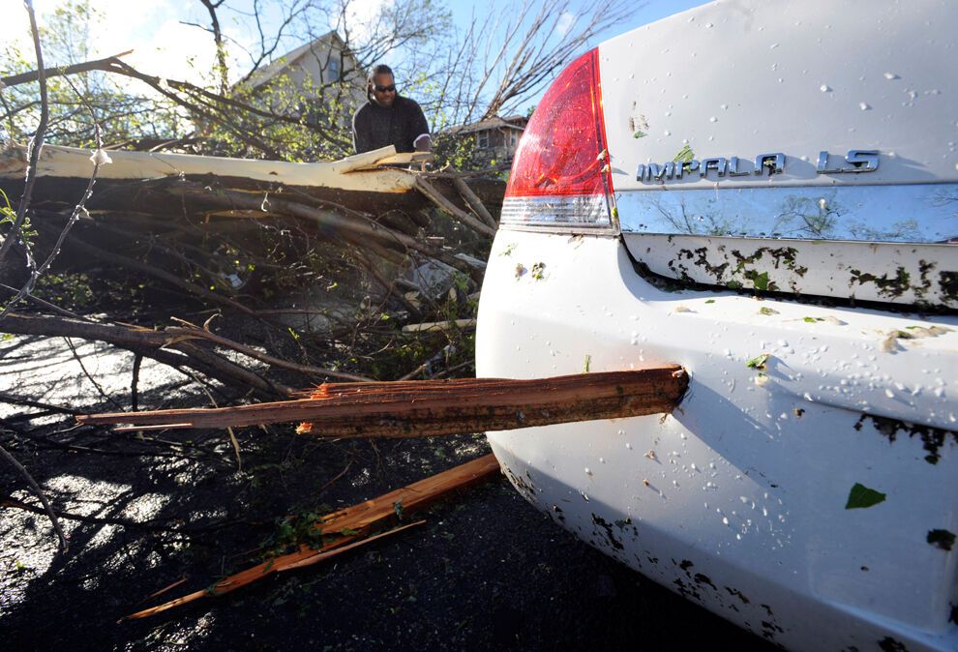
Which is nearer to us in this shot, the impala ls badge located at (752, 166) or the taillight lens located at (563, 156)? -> impala ls badge
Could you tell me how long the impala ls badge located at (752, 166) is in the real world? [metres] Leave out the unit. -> 0.295
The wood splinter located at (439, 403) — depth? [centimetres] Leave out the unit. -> 74.7
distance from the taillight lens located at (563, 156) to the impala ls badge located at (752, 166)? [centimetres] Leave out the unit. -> 28.7
